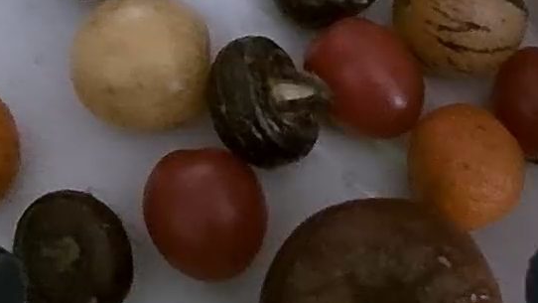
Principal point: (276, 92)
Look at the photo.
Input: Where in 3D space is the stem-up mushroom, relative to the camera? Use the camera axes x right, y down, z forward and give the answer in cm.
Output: (-0.4, 0.5, 16.2)
